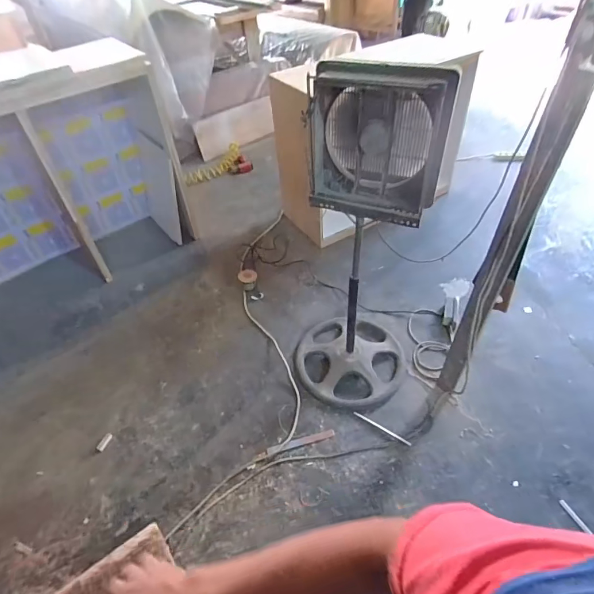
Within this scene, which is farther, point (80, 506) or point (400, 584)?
point (80, 506)

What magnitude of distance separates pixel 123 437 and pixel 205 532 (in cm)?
52.8

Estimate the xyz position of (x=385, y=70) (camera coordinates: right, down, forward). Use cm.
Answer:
(23.1, -59.3, 104.7)

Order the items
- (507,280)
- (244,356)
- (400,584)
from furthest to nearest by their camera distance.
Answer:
(244,356), (507,280), (400,584)

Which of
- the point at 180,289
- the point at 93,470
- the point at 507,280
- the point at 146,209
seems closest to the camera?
the point at 507,280

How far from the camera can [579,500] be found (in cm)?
132.2

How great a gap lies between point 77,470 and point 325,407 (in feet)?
3.22

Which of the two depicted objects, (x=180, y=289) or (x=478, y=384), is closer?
(x=478, y=384)

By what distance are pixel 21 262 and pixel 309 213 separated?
1.68 m

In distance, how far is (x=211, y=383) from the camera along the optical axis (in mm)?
1729

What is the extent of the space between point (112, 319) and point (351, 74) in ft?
5.31

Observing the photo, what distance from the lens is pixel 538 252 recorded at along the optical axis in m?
2.12

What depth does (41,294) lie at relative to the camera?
2.22m

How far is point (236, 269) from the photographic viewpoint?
225.0 cm

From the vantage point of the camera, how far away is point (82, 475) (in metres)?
1.50

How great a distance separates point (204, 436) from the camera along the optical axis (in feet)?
5.15

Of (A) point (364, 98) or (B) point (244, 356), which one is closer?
(A) point (364, 98)

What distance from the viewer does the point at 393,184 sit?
1192 millimetres

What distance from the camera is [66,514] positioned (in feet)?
4.67

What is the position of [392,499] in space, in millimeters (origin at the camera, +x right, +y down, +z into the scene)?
(330, 700, 1378)

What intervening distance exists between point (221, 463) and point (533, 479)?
1.11 m

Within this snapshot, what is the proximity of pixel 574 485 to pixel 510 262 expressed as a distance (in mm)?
853

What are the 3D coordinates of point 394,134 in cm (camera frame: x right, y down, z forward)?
(27.5, -45.7, 112.0)
